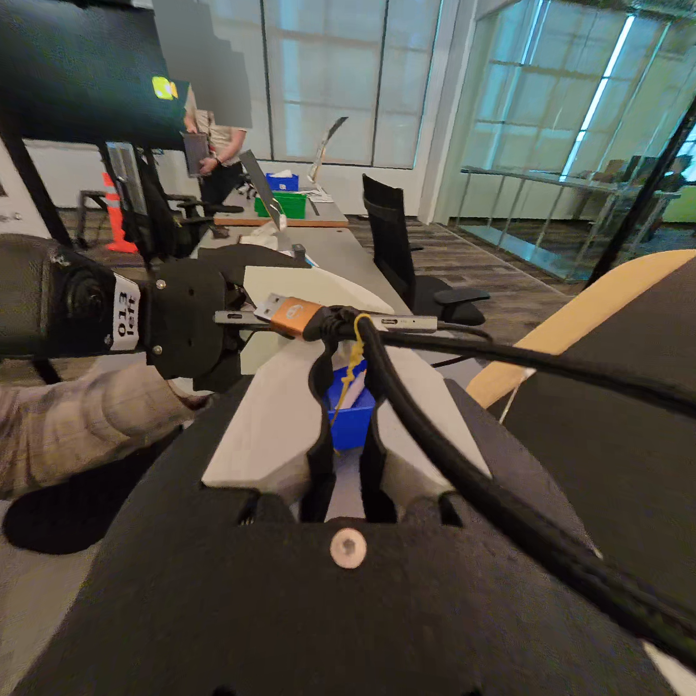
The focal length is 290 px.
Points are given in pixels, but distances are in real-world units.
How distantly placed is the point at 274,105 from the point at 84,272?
5172 millimetres

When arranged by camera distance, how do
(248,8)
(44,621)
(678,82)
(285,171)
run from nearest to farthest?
(44,621) → (285,171) → (248,8) → (678,82)

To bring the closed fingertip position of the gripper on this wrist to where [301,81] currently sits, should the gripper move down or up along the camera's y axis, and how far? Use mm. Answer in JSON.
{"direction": "up", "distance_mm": 3560}

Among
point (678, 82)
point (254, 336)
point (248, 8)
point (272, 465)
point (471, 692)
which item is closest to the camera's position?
point (471, 692)

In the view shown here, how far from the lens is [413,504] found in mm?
60

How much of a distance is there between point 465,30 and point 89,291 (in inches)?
221.34

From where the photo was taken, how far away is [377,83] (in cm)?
408.3

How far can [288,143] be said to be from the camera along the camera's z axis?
4271 millimetres

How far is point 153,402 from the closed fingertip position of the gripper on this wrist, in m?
0.225

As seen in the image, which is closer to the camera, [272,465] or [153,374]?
[272,465]

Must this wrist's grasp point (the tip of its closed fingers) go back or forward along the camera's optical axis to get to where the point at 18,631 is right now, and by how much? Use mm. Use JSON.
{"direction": "forward", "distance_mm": 107}

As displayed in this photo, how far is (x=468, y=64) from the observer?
3.945m

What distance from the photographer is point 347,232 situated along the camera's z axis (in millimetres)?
1650

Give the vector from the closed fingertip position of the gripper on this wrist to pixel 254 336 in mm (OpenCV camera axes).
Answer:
(-56, 8, 21)

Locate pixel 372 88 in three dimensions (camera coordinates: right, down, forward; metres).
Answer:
(0.339, -3.657, 4.111)

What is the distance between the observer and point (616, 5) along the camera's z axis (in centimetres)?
374.9

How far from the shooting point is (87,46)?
7.874ft

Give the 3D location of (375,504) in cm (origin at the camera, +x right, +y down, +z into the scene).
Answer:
(3.3, 19.2, 35.9)

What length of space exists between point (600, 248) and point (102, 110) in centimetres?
575.3

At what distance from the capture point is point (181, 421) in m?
0.289

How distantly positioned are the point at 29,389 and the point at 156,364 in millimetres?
272

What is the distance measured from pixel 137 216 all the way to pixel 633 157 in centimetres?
661.0

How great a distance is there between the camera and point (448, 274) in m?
3.067

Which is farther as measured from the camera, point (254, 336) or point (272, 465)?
point (254, 336)

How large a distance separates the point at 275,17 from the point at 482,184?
3.564 meters

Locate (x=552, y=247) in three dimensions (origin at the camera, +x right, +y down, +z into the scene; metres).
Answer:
(2.841, -1.394, 4.046)

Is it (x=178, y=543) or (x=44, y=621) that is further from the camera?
(x=44, y=621)
